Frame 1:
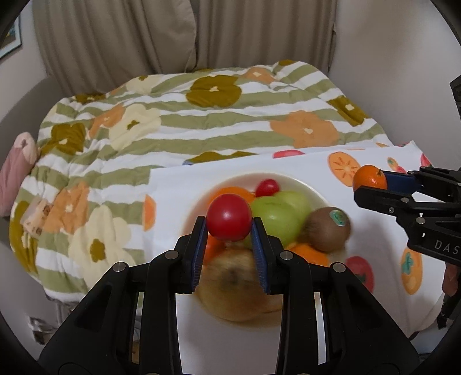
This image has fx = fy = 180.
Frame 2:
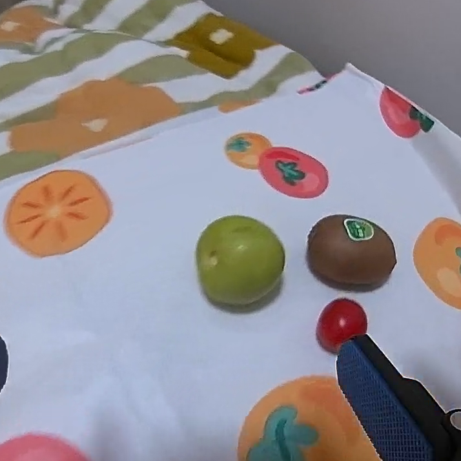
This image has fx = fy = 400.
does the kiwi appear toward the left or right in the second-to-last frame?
right
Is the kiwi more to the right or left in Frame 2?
right
